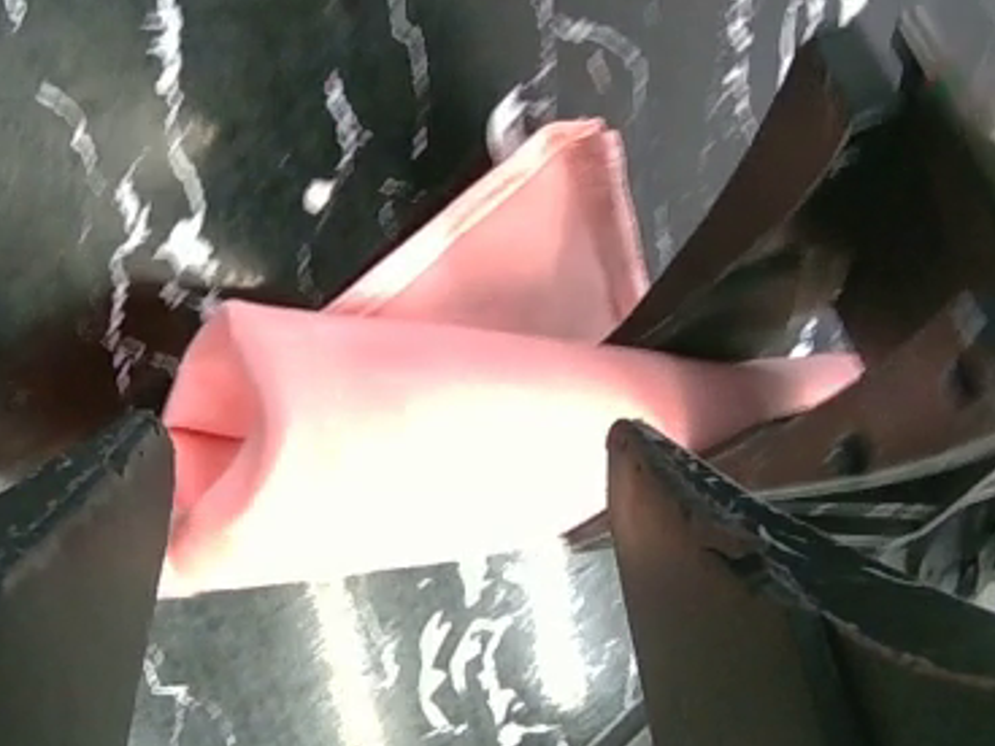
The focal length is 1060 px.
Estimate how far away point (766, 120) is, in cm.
20.0
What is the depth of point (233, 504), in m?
0.165
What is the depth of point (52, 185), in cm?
17.2
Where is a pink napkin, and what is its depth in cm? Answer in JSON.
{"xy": [420, 420], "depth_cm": 18.3}
